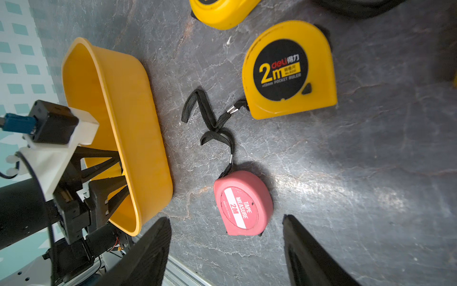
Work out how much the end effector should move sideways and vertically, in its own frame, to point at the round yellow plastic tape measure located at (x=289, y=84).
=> 41 mm to the right, then 71 mm up
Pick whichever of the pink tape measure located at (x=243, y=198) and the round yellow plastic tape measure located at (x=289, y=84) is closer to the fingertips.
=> the pink tape measure
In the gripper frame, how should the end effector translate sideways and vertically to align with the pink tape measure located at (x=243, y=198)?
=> 17 mm to the right, then 28 mm down
